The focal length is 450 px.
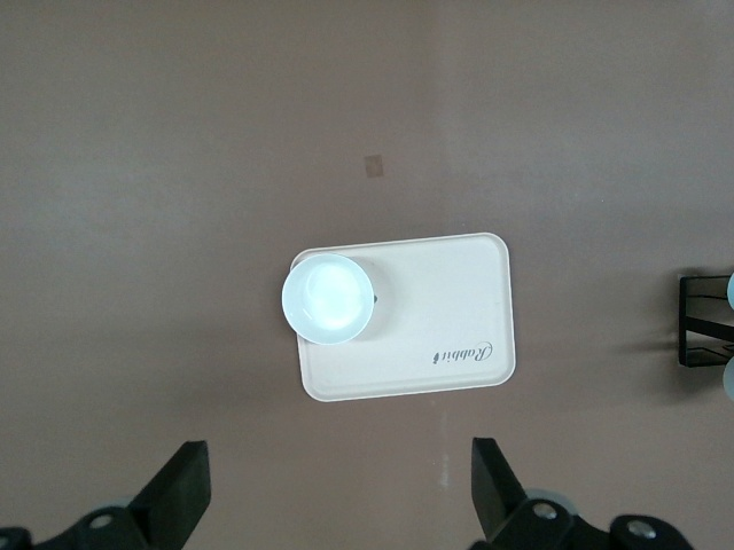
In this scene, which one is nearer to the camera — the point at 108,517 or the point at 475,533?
the point at 108,517

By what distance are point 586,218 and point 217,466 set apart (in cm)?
64.3

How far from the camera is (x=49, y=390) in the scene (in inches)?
25.17

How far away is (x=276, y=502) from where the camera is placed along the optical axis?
0.657m

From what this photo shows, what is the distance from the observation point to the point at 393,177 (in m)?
0.615

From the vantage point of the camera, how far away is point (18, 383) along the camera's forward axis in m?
0.638

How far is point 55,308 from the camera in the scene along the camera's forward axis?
2.062 feet

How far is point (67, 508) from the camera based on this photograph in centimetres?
65.5

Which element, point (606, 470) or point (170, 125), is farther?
point (606, 470)

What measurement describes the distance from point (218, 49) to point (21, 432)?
2.027 ft

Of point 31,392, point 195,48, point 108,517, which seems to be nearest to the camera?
point 108,517

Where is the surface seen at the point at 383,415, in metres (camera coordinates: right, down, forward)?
(0.019, 0.197, 0.646)

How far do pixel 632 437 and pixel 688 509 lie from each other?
143 mm

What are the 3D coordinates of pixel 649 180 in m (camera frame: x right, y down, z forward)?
(0.392, -0.140, 0.618)

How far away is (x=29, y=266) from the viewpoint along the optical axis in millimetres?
623

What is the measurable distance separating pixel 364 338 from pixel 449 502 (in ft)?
0.916

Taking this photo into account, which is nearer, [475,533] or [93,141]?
[93,141]

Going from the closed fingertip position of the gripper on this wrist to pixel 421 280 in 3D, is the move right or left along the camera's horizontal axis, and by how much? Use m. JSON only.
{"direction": "right", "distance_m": 0.082}

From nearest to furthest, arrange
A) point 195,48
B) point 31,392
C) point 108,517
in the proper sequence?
1. point 108,517
2. point 195,48
3. point 31,392

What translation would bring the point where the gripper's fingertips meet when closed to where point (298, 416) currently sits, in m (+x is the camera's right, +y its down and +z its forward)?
(-0.094, 0.136, 0.481)

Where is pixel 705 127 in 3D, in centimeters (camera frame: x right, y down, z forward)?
(46.6, -21.2, 61.2)

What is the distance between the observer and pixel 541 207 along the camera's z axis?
0.621 metres

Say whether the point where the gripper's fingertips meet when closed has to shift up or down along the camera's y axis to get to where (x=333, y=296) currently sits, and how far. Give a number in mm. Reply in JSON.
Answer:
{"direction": "up", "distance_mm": 40}

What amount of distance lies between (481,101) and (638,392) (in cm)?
47.7

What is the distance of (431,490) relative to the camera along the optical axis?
0.656 meters

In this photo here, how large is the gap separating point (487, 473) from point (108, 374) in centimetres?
66.2

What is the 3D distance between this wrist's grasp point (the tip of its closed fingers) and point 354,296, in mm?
441
